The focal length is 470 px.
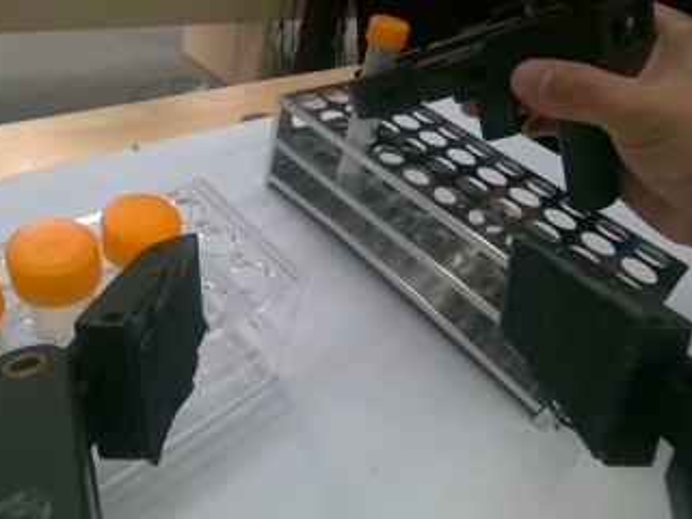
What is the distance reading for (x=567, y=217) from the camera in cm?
27.9

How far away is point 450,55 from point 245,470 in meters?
0.212

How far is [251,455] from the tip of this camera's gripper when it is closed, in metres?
0.129

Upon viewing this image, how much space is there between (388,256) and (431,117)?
0.375ft

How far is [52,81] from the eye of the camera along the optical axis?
1.694 meters

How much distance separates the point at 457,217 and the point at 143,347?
0.206 m

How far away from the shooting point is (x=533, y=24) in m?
0.203

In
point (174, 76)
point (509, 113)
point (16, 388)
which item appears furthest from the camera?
point (174, 76)

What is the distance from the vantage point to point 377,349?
26.8cm

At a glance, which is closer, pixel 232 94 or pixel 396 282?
pixel 396 282

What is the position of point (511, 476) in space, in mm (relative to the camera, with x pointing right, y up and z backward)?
(79, -104, -232)

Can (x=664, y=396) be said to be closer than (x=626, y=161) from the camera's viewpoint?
Yes

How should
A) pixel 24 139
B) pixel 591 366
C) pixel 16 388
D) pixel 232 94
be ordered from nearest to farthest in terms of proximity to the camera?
pixel 16 388, pixel 591 366, pixel 24 139, pixel 232 94

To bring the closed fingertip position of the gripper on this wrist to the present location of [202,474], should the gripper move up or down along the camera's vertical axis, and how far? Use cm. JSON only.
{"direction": "down", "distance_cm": 8.4}

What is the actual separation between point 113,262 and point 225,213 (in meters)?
0.091

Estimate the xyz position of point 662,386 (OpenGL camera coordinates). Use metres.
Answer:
(0.046, -0.018, -0.072)

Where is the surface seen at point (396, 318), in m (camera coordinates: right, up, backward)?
(0.030, -0.036, -0.289)

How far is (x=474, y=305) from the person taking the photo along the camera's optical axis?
0.256 meters

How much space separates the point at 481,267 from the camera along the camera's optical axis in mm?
269

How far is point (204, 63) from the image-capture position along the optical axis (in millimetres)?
2038

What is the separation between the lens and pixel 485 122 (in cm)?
24.1

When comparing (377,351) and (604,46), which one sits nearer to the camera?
(604,46)

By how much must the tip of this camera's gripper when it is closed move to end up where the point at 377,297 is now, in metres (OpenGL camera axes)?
(0.019, -0.017, -0.186)

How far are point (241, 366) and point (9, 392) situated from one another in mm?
146

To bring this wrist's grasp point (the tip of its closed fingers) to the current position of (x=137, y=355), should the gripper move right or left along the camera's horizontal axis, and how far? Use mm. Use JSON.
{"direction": "left", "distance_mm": 30}

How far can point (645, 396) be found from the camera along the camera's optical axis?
73 millimetres

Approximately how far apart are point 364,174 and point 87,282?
0.694ft
